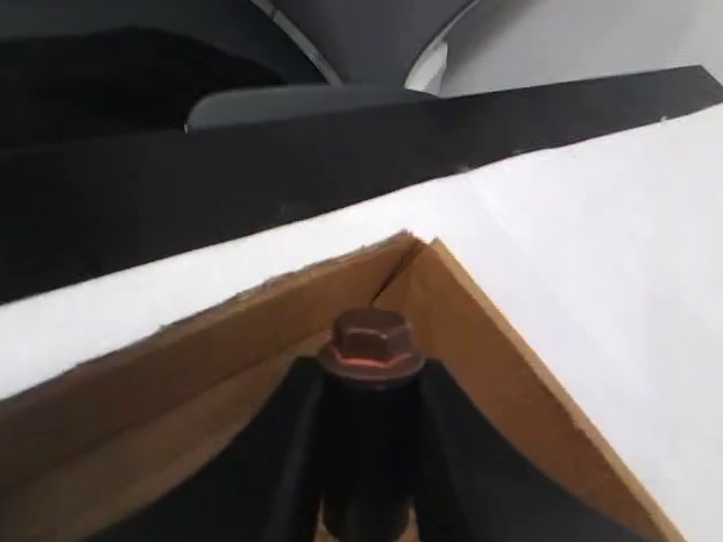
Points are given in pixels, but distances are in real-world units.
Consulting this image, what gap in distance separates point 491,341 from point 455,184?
0.411ft

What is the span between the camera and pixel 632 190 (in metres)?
0.359

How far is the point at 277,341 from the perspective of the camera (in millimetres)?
191

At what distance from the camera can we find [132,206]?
8.36 inches

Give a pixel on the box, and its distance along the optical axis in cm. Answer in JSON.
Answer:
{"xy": [489, 343], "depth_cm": 18.7}

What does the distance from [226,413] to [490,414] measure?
85 mm

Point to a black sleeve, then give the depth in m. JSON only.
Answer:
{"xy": [367, 470], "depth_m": 0.106}

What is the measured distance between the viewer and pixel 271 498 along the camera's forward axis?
2.75 inches

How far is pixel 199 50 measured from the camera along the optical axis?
0.702m

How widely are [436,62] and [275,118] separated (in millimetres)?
327

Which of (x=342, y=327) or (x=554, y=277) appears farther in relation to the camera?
(x=554, y=277)

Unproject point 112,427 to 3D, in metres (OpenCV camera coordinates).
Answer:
(-0.068, 0.043, 0.161)

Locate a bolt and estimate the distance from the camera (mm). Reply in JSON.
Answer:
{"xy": [369, 340], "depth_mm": 103}

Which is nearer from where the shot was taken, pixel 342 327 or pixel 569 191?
pixel 342 327

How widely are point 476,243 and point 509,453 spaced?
19.6cm

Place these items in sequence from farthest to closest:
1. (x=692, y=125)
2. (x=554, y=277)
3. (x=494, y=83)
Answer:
1. (x=494, y=83)
2. (x=692, y=125)
3. (x=554, y=277)

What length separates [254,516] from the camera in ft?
0.214

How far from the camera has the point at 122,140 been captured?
0.741 ft

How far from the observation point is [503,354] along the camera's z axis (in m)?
0.184

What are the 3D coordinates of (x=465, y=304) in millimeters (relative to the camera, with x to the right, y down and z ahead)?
(34, 11, 189)
